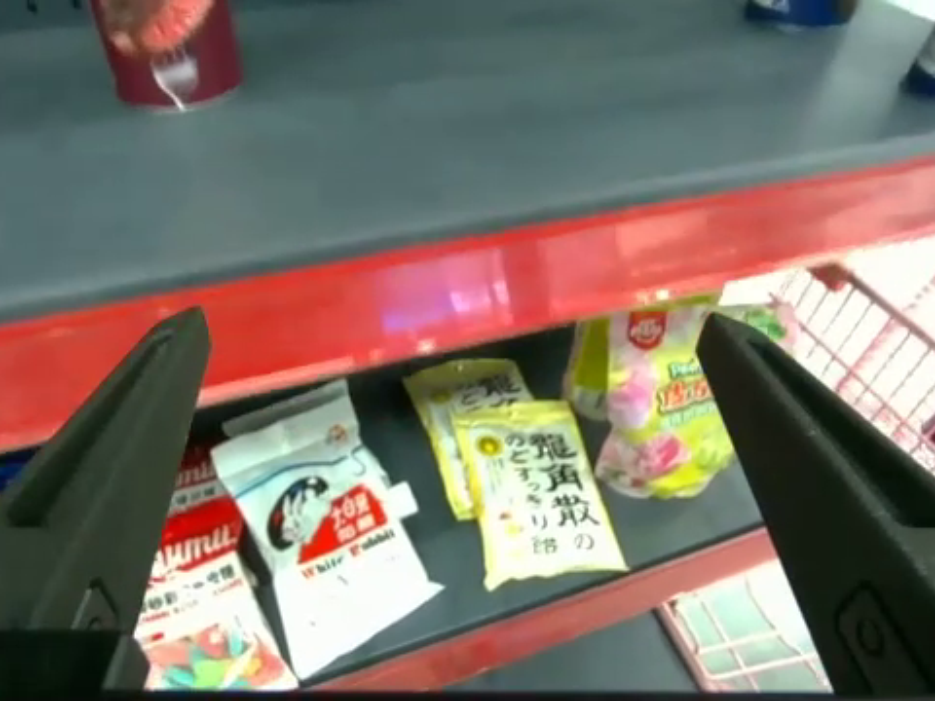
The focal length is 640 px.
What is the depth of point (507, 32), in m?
0.41
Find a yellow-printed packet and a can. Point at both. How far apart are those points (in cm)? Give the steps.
Yellow-printed packet: pixel (548, 534), depth ≈ 59.4 cm
Can: pixel (170, 41), depth ≈ 29.4 cm
Difference in the image plane ≈ 39.0 cm
Depth difference = 59.4 − 29.4 = 30.0 cm
Straight-line distance = √(difference in the image plane² + depth difference²) = √(39.0² + 30.0²) = 49.2 cm
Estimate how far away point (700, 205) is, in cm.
26.1
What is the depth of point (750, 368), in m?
0.11
